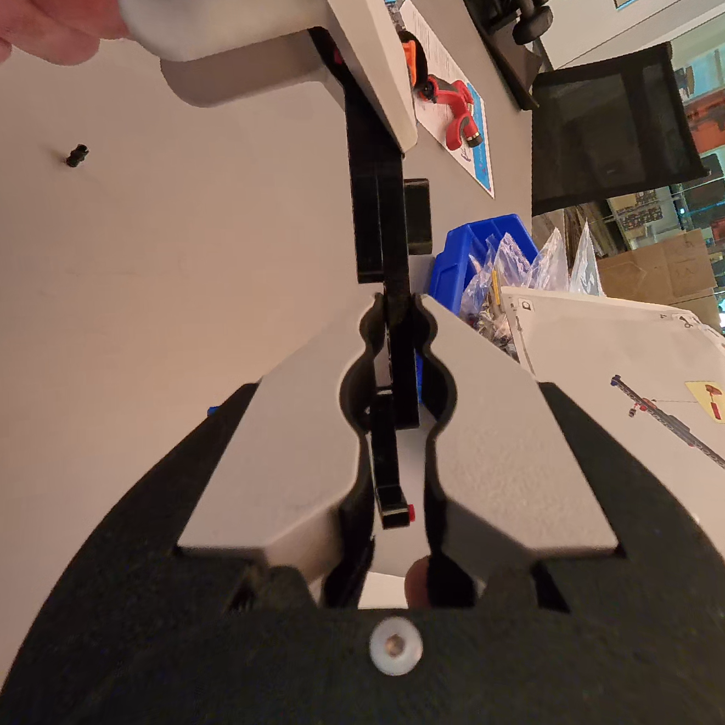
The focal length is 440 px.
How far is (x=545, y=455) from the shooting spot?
0.249 ft

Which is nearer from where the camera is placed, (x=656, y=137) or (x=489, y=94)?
(x=489, y=94)

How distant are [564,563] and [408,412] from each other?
83 mm

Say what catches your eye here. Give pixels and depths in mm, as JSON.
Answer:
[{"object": "long black beam assembly", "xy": [381, 212], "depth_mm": 132}, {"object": "worktop", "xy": [102, 298], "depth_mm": 241}]

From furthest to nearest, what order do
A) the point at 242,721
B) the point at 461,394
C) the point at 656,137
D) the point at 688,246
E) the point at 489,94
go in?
the point at 688,246 > the point at 656,137 > the point at 489,94 > the point at 461,394 > the point at 242,721

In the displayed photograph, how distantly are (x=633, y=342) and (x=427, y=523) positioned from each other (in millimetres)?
334

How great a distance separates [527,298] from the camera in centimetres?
36.6

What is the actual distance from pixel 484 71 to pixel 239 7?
0.91m

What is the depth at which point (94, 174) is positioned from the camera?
0.25 m

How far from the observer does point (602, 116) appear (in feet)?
3.35

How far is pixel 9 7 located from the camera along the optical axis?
0.398 feet

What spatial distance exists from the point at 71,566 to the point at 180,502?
0.01 m

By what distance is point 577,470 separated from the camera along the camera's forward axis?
0.240ft

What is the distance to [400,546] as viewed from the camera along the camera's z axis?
1.232 ft

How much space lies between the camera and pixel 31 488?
20.8 centimetres

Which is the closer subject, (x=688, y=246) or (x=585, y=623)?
(x=585, y=623)

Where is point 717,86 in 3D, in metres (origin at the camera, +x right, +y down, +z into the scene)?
(3.636, -2.809, 4.033)

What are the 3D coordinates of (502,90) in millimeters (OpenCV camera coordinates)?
(307, -585, 896)
